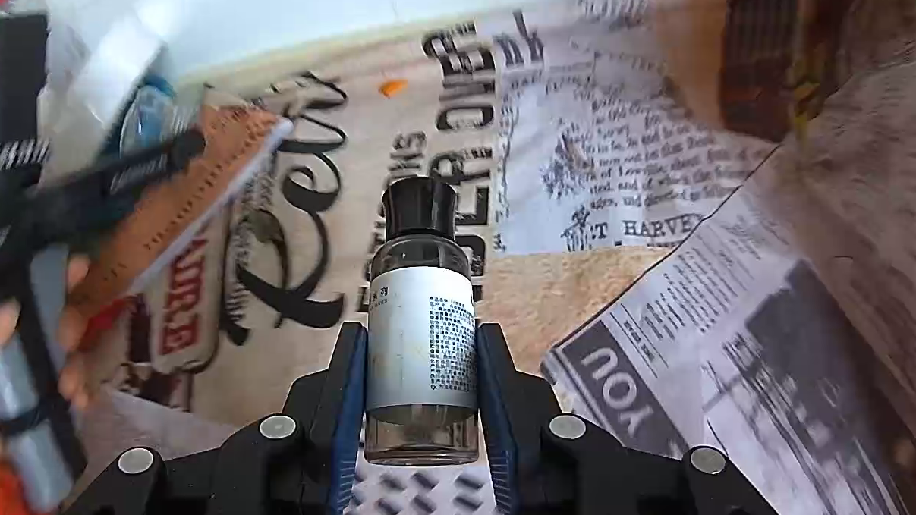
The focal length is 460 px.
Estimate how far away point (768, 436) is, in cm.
14.1
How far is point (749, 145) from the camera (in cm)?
22.3
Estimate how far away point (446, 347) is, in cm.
10.8
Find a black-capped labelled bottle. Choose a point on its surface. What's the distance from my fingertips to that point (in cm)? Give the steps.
Where the fingertips would meet: pixel (417, 350), depth: about 12.9 cm
Black-capped labelled bottle: pixel (421, 391), depth: about 10.2 cm
Ahead = object depth - fingertip depth = 10.2 - 12.9 = -2.7 cm
Right of the fingertips: about 0.1 cm
Down from the fingertips: about 0.3 cm
Distance = sqrt(ahead^2 + right^2 + down^2) = sqrt((-2.7)^2 + 0.1^2 + 0.3^2) = 2.7 cm
